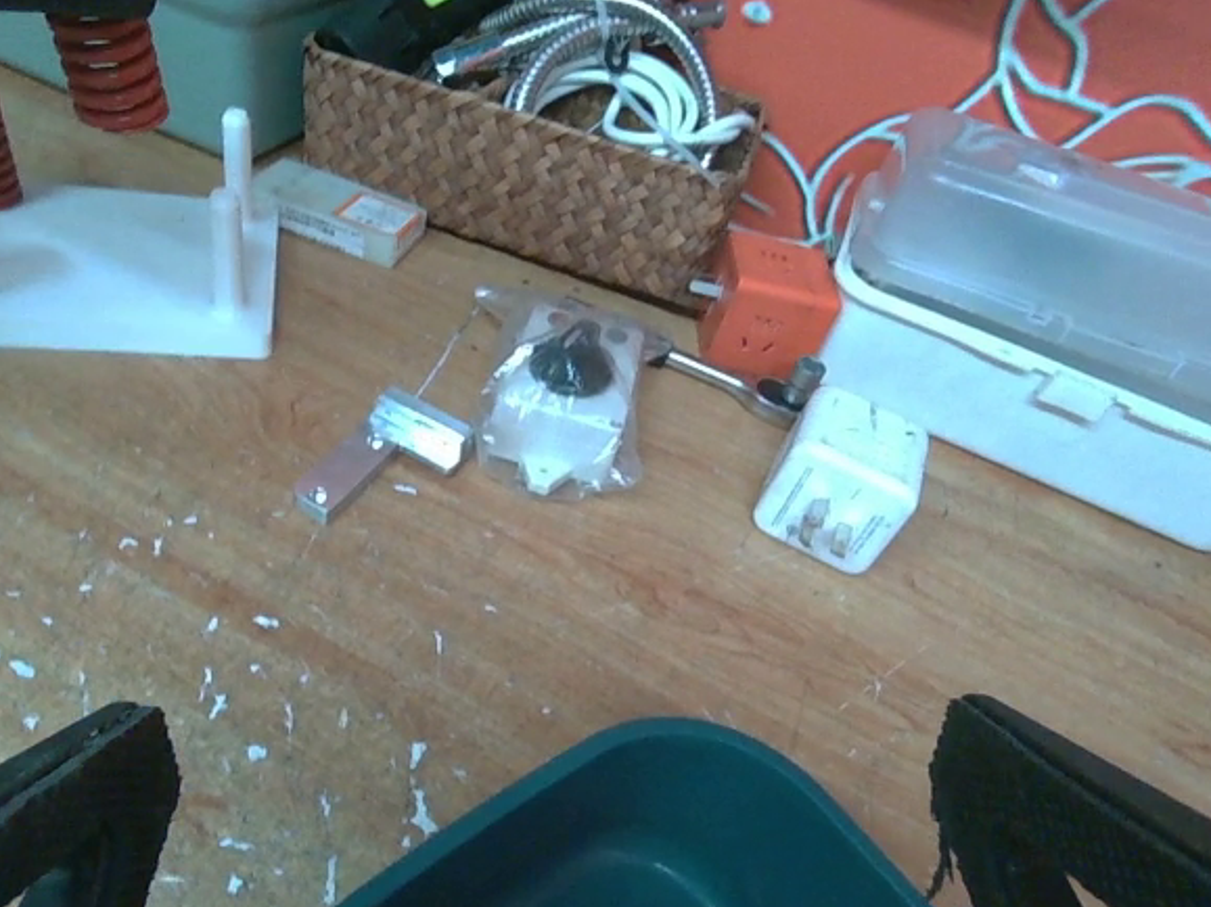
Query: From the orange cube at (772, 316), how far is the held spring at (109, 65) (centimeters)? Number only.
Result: 32.3
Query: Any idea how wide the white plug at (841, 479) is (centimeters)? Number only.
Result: 5.7
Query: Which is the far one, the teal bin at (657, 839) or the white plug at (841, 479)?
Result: white plug
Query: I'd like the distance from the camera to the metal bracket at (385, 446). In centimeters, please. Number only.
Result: 35.7
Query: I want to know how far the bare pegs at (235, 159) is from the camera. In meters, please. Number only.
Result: 0.412
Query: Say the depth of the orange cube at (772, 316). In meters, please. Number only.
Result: 0.439
